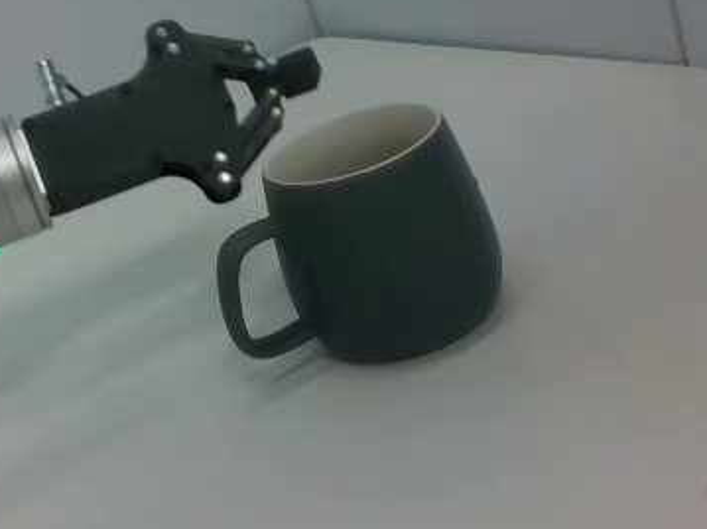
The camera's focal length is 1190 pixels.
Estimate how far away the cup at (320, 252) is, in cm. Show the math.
True span ~ 11.5 cm
Endpoints: (220, 281), (485, 206)
Span in pixels = sqrt((485 - 220)**2 + (281 - 206)**2) = 275 px
Distance from the camera = focal length * true span / span in pixels = 1190 * 11.5 / 275 = 49.8 cm
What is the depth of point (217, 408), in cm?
50.8
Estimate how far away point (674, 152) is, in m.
0.575
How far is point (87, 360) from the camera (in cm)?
59.1
